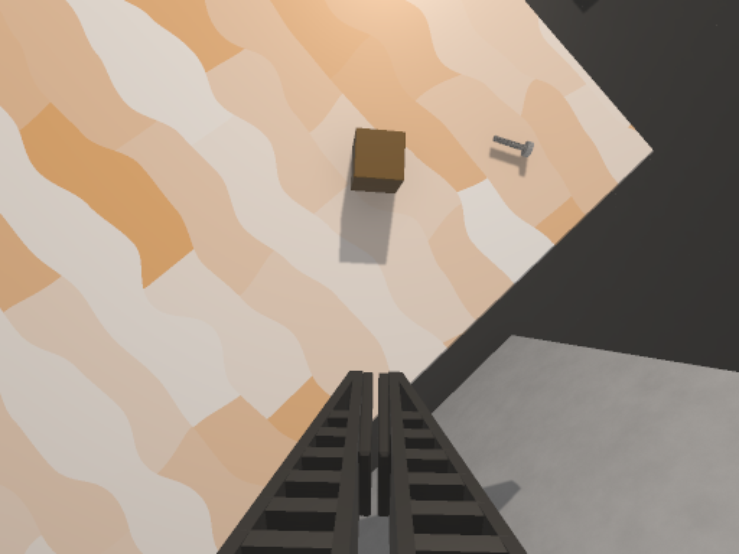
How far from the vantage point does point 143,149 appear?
361mm

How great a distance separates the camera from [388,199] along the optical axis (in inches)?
15.09

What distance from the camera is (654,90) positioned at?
136.2 centimetres

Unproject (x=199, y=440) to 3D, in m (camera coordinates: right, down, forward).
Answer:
(-0.143, 0.138, 0.351)

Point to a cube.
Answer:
(377, 160)

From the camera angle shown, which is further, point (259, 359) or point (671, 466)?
point (671, 466)

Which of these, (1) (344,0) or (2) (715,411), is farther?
(2) (715,411)

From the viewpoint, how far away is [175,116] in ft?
1.202

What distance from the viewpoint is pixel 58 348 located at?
343mm

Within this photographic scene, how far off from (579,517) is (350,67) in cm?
63.1

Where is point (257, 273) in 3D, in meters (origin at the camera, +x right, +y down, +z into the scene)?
(-0.098, -0.003, 0.366)

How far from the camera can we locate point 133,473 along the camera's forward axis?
0.344 m

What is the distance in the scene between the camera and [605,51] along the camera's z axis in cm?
135.1

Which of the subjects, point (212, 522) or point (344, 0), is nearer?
point (212, 522)

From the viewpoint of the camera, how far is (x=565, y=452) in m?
0.688

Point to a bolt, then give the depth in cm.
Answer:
[514,144], 39.1 cm

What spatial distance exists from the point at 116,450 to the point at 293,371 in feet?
0.513

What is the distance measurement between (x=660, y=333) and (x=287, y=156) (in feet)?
4.556

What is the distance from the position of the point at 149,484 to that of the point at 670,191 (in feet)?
5.220
